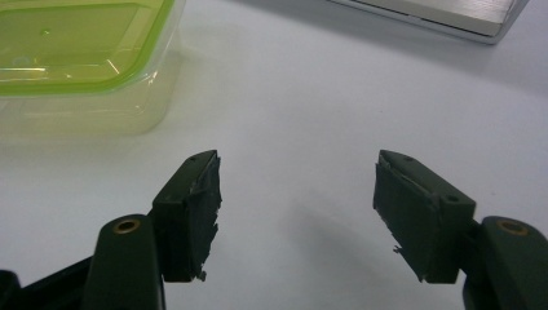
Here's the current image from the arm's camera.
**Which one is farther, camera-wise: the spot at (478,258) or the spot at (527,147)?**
the spot at (527,147)

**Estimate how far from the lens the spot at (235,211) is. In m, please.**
roughly 0.15 metres

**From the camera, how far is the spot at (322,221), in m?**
roughly 0.14 metres

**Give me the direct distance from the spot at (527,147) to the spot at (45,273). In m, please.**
roughly 0.26 metres

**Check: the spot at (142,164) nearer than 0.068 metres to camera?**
no

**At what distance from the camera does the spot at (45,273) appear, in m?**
roughly 0.14 metres

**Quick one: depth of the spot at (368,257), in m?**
roughly 0.13 metres

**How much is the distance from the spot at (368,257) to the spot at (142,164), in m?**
roughly 0.14 metres

